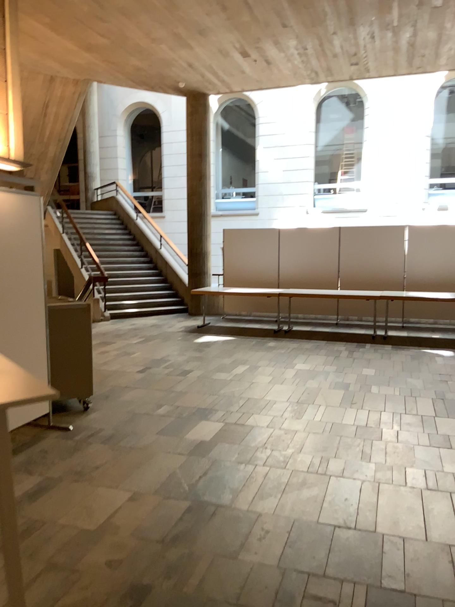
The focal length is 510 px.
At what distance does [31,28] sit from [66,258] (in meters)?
1.88

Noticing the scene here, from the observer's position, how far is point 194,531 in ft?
8.81

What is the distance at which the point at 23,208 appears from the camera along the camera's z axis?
3.84 metres

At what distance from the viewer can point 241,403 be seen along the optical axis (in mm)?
4766

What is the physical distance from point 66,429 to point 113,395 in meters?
0.79

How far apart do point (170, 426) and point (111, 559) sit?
5.79 ft

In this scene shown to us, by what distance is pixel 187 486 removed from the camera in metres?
3.20

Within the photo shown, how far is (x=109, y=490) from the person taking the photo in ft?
10.3

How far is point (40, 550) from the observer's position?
2.53 meters

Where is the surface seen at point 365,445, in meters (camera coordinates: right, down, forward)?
(1.05, 1.13, 3.83)

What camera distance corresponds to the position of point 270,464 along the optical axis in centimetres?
352

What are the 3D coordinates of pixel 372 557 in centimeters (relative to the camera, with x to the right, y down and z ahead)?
(71, 127, 246)

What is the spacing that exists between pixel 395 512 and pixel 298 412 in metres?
1.69

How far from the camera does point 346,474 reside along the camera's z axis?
3.37m

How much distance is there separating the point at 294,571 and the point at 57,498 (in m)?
1.50

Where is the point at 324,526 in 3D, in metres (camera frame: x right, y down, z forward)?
(0.53, 1.24, 2.73)

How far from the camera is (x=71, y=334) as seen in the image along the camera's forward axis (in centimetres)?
446
